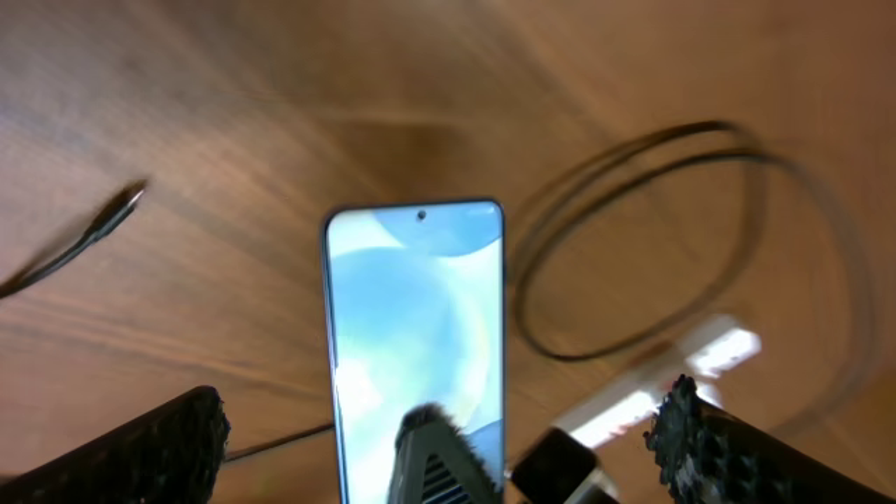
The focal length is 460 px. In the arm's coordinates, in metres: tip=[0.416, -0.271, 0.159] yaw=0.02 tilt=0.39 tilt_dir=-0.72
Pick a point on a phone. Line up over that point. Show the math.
Phone: pixel (412, 254)
Where the gripper would land: (381, 209)
Gap right in the image ≈ 0.009 m
Gap up in the image ≈ -0.019 m
Image right, in the arm's axes = (cos(yaw), sin(yaw)) = (cos(0.02), sin(0.02)) = (1.000, 0.020)
Image up, in the arm's axes = (-sin(yaw), cos(yaw)) = (-0.020, 1.000)
Move = gap right · image right + gap up · image up = 0.009 · (1.000, 0.020) + (-0.019) · (-0.020, 1.000) = (0.009, -0.019) m
Target = tip + move = (0.416, -0.271) + (0.009, -0.019) = (0.425, -0.290) m
Length of the move = √(0.009² + (-0.019)²) = 0.021 m
Lined up already (within 0.02 m)? 0.021 ≥ 0.02, so no
